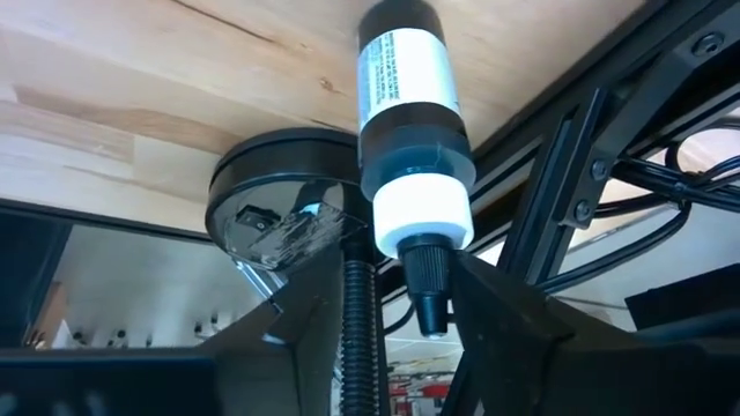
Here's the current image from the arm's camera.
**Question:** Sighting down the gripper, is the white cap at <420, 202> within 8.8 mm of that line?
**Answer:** no

